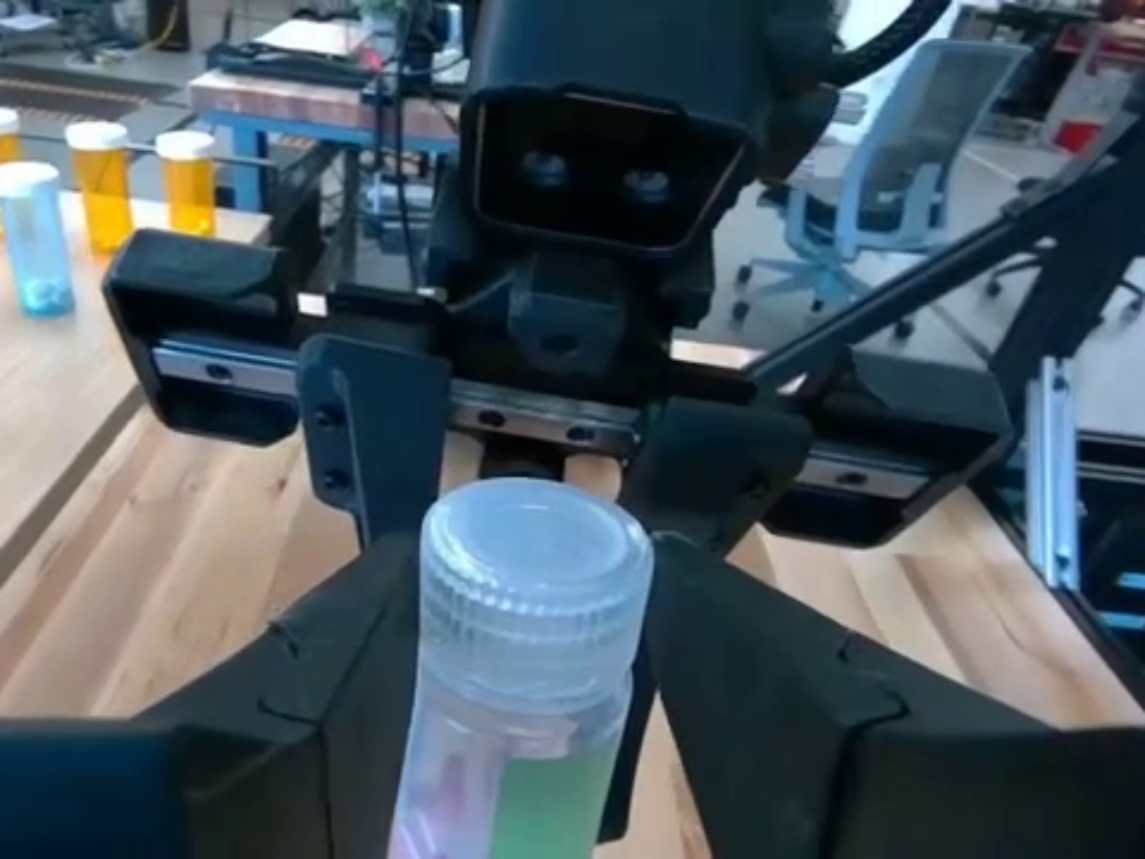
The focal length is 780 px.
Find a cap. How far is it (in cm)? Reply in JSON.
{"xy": [535, 549], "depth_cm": 10.4}
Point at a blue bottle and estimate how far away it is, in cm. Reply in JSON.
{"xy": [22, 182], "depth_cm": 31.2}
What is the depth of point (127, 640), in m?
0.377
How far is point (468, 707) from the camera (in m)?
0.104
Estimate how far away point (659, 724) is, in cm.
37.1
